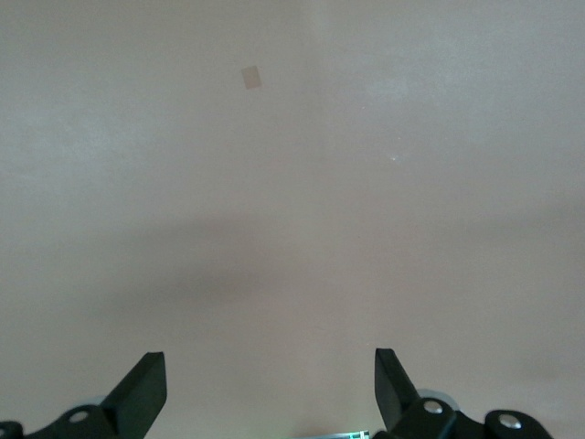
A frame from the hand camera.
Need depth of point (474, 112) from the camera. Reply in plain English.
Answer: The scene depth at point (474, 112) is 52.6cm.
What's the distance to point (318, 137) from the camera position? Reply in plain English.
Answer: The z-distance from the camera to point (318, 137) is 53.9cm.
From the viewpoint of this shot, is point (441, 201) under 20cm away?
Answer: Nope
